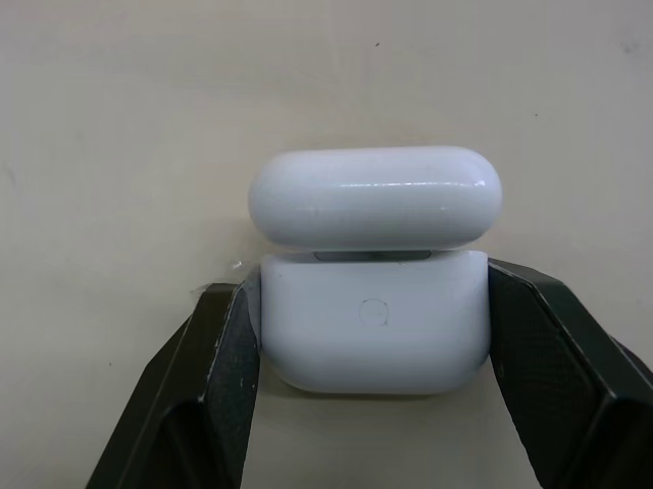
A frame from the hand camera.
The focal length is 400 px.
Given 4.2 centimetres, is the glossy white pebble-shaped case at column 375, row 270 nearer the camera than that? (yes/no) no
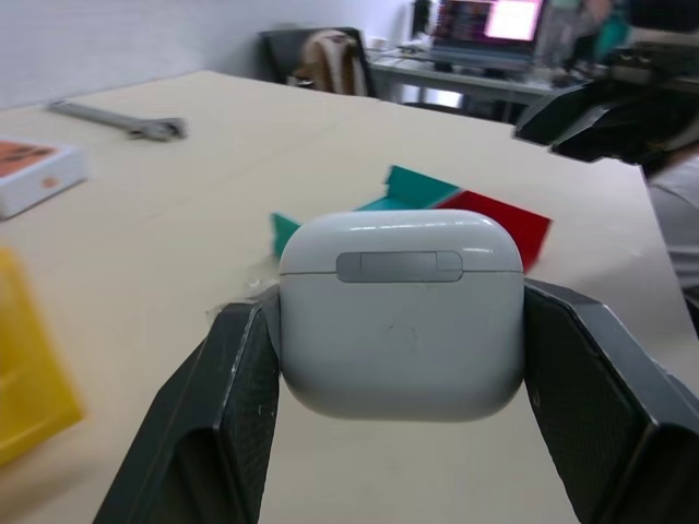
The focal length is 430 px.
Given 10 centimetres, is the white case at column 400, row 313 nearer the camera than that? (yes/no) yes
